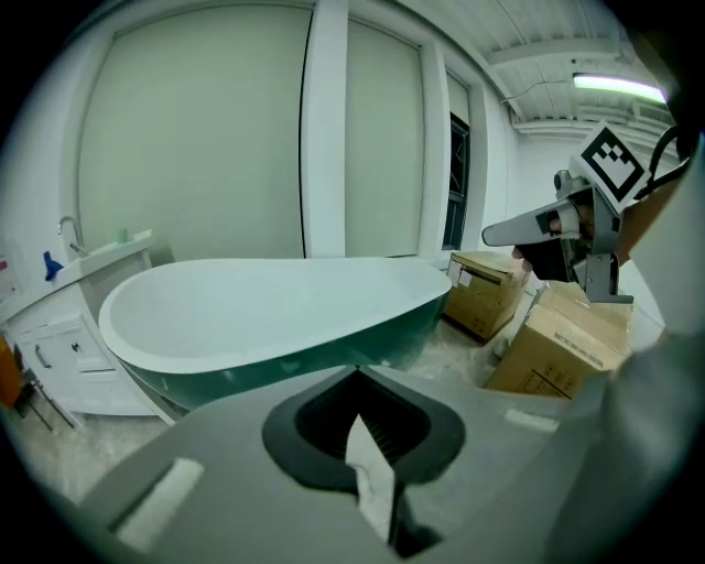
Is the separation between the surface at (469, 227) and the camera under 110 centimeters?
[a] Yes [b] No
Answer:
b
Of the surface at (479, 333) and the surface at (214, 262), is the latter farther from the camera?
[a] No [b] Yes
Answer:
a
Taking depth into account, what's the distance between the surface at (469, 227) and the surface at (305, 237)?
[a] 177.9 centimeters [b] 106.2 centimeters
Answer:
a
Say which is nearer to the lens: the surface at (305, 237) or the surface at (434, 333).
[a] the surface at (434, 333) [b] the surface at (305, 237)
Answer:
b
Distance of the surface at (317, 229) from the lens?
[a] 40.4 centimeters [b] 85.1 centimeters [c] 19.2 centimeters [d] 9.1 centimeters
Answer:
b
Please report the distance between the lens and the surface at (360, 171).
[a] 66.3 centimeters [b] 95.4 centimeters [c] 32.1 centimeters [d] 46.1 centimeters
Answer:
b
